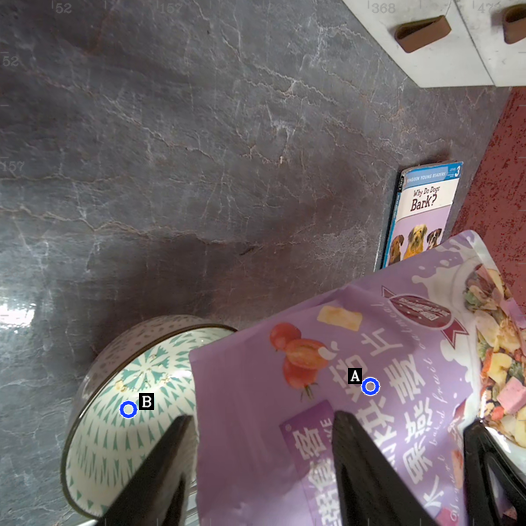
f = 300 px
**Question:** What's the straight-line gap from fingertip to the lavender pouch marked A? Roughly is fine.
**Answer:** 7 centimetres

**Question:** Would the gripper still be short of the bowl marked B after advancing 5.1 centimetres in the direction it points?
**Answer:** yes

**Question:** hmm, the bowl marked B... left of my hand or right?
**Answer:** left

